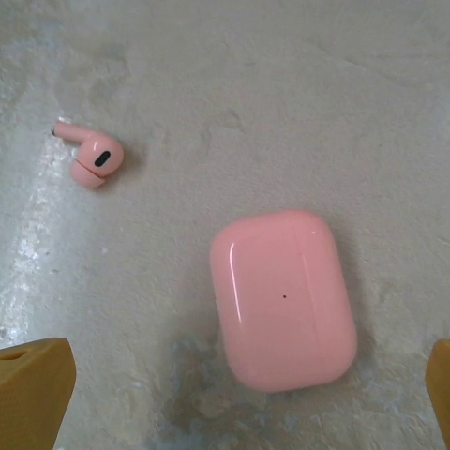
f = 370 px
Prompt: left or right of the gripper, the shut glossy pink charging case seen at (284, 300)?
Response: right

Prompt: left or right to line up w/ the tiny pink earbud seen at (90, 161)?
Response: left

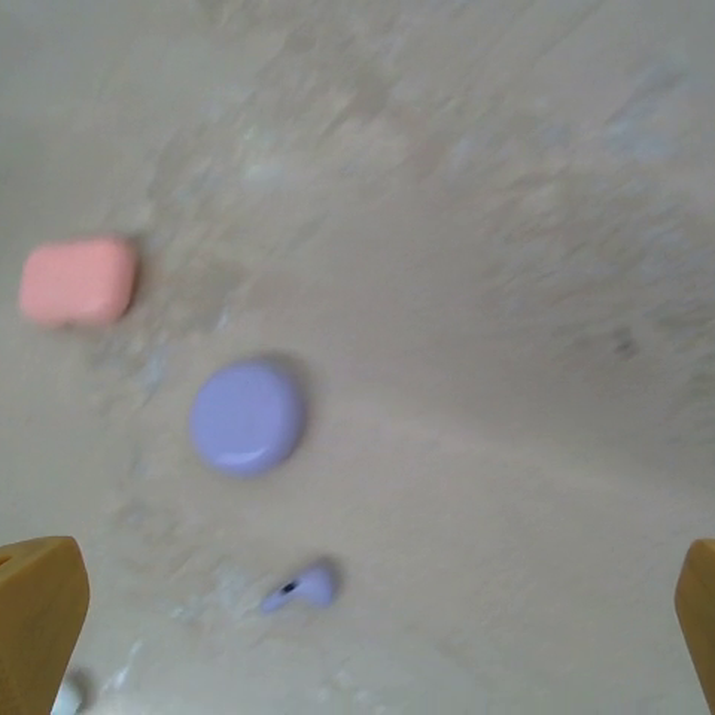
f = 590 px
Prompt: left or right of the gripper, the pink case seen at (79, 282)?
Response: left

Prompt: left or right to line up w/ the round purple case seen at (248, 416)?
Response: left

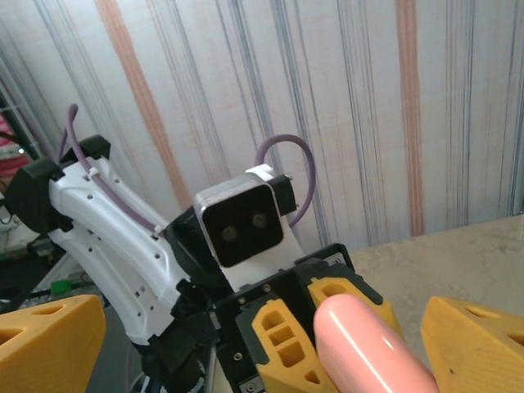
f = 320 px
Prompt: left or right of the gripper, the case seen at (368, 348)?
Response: right

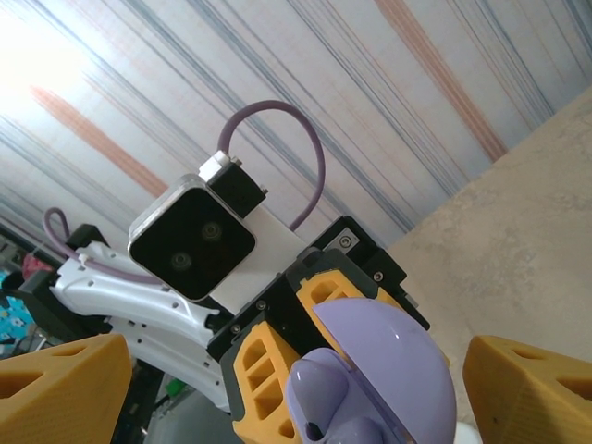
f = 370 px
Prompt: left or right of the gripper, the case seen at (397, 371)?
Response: right

